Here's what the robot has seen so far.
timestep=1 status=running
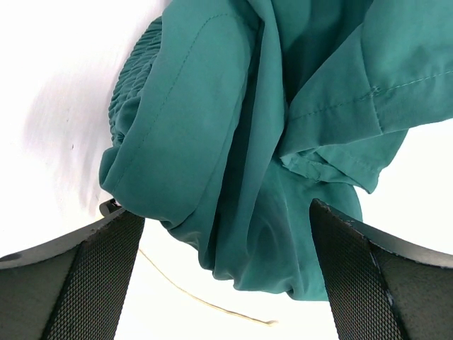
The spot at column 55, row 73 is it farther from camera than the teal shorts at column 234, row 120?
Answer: yes
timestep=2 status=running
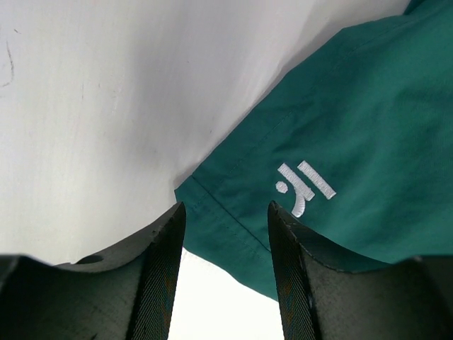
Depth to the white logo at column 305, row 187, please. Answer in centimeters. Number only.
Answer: 17.1
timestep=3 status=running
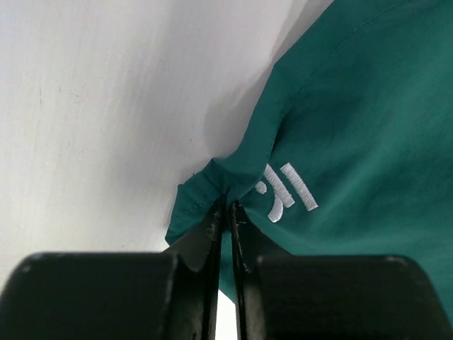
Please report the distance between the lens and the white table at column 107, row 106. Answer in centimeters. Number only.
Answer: 13.9
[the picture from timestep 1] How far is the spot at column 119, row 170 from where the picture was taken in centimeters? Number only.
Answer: 10.9
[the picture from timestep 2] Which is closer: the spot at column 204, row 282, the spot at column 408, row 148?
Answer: spot at column 408, row 148
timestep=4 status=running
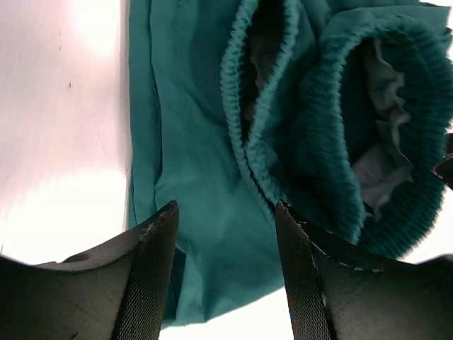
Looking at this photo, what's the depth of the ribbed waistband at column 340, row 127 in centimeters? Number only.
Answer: 18.0
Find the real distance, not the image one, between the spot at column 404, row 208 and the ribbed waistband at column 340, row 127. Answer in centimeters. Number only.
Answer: 10.1
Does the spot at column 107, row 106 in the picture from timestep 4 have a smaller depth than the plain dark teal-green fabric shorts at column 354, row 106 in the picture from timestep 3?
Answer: no
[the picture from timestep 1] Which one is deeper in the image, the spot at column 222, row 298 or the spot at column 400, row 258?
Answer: spot at column 222, row 298
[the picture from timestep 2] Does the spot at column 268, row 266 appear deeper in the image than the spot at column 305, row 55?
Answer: yes
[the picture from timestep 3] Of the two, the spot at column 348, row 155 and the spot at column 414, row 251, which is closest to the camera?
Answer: spot at column 348, row 155
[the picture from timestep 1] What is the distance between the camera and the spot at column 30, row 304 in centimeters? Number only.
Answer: 6.8
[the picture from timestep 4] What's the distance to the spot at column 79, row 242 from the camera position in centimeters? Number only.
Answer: 16.7
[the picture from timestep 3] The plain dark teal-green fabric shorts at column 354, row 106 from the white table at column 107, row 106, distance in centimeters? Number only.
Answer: 12.0
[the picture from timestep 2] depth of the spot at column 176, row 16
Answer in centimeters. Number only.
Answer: 13.8
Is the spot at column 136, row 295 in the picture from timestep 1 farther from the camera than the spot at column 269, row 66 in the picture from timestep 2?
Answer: yes
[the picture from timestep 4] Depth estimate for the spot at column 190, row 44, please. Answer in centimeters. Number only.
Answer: 17.9
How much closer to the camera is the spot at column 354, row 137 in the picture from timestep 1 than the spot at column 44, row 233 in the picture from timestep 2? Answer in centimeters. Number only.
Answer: 7.8
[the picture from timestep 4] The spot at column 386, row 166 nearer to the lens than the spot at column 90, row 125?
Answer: no
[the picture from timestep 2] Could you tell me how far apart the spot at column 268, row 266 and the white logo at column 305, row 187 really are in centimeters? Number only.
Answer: 6.7
